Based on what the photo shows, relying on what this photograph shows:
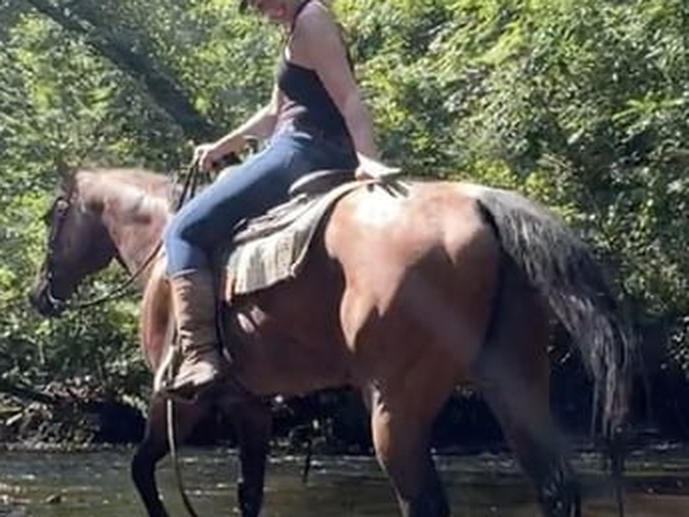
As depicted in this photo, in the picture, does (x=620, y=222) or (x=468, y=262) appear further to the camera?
(x=620, y=222)

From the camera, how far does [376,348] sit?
3.86 m

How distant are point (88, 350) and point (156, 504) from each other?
5526 millimetres

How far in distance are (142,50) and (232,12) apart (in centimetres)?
101

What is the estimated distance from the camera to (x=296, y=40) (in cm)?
426

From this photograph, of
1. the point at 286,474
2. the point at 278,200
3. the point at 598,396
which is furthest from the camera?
the point at 286,474

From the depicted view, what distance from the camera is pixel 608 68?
11.2 m

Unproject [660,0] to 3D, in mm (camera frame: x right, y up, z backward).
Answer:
(3167, 2575, -10832)

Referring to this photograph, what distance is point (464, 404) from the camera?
1094 cm

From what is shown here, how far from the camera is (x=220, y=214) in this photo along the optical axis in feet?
14.8

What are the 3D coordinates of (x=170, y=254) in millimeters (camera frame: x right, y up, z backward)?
(-752, 14, -4543)

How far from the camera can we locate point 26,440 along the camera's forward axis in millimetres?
10682

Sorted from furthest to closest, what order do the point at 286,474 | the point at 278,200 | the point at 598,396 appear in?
the point at 286,474
the point at 278,200
the point at 598,396

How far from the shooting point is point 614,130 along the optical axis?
11.2 metres

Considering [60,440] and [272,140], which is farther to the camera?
[60,440]

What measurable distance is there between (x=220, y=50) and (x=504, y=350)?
7.82 m

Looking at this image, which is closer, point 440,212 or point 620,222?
point 440,212

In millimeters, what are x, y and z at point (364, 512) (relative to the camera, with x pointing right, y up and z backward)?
(134, -1714, -7014)

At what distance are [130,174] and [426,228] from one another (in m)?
2.38

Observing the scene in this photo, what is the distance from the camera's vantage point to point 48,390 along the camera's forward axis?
10.4 m

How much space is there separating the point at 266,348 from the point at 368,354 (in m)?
0.68

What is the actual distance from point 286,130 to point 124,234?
5.02 ft

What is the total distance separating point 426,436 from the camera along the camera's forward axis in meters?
3.83
